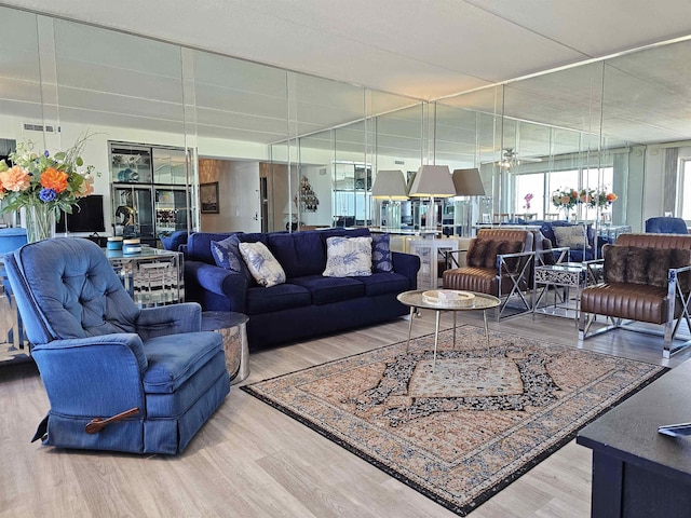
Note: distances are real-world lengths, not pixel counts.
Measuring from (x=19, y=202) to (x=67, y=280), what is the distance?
1.04m

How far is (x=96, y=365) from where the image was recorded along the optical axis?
2.11 metres

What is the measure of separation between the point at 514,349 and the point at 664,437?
2.72m

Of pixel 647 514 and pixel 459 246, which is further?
pixel 459 246

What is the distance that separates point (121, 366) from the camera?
2.09m

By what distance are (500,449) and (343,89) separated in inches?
205

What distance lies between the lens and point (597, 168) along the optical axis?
561cm

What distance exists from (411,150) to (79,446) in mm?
6475

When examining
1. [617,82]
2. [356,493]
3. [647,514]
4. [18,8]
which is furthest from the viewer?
[617,82]

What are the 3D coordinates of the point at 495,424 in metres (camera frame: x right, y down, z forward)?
(0.79, 0.87, 2.43)

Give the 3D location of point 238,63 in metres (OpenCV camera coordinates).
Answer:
(-1.20, -2.19, 5.15)

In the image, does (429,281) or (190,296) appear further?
(429,281)

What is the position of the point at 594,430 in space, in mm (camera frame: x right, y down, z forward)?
(623, 429, 1153)

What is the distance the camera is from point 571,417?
2502mm

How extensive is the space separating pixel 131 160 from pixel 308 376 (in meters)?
4.51

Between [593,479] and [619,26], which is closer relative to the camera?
[593,479]

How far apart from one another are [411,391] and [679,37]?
4.48 m

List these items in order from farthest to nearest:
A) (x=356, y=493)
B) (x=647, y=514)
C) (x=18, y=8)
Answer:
1. (x=18, y=8)
2. (x=356, y=493)
3. (x=647, y=514)

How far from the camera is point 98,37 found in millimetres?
4324

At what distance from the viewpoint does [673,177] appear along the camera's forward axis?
17.8ft

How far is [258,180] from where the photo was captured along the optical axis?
24.8ft

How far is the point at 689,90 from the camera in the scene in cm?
491

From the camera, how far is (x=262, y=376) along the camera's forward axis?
3.23 meters
